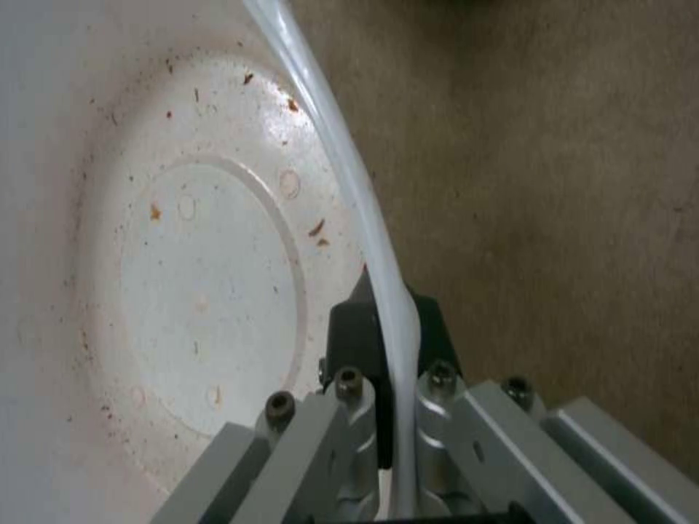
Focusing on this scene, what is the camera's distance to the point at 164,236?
0.629 feet

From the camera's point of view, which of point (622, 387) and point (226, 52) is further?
point (622, 387)

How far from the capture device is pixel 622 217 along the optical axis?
58.0 centimetres

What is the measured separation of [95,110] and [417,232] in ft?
1.993

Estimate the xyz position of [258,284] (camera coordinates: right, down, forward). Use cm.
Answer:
(-4.7, 0.8, 18.5)

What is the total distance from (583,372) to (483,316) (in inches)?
7.16

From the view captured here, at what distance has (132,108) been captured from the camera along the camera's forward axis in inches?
7.07

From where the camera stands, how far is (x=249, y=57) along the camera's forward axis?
163 mm

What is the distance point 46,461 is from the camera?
18.7 cm

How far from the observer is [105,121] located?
0.180 m

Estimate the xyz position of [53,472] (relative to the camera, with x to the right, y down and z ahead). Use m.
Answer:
(-0.157, 0.083, 0.187)

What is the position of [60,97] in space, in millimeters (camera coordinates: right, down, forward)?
(-137, -60, 167)

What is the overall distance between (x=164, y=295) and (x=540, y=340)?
65.1 cm

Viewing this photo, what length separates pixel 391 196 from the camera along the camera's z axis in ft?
2.414

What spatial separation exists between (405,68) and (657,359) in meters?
0.580

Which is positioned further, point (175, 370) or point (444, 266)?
point (444, 266)

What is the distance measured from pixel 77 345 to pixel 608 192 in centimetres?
71.0

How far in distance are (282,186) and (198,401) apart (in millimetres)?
101

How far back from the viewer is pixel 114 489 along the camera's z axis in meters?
0.195

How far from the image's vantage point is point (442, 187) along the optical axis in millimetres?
693

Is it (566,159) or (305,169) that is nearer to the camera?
(305,169)
